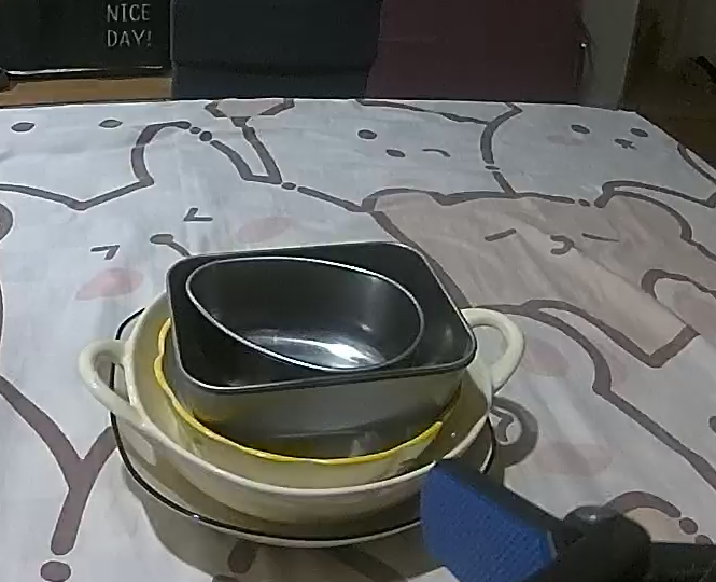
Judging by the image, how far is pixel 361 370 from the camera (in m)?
0.346

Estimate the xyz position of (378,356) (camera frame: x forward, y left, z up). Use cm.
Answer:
(40.8, -1.1, -3.3)

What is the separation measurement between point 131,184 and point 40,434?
1.013ft

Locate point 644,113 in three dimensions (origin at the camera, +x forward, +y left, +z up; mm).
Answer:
(2945, -1138, 661)

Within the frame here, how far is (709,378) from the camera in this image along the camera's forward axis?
541mm

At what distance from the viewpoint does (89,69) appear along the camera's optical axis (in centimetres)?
226.0

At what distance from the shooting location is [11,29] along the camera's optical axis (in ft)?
6.986

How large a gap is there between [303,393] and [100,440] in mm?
141

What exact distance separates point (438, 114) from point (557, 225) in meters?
0.245

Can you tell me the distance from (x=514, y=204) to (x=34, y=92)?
1891mm

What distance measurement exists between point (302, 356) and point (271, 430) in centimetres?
7.9

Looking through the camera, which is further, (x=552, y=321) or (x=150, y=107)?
(x=150, y=107)

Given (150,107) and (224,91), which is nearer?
(150,107)

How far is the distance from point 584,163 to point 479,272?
285 millimetres

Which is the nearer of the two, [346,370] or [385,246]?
[346,370]

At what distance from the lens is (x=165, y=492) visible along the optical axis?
35.9cm

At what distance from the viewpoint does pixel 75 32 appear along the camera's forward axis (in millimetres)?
2186

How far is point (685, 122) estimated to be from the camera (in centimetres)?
301.3

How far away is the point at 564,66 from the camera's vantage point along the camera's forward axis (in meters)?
2.492

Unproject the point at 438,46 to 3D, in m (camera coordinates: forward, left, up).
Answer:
(2.231, -0.251, 0.686)

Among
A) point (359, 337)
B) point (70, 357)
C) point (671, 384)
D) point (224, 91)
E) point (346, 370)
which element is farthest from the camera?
point (224, 91)

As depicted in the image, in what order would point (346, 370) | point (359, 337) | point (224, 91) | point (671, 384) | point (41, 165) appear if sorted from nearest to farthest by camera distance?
point (346, 370)
point (359, 337)
point (671, 384)
point (41, 165)
point (224, 91)

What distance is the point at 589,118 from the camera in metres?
0.962
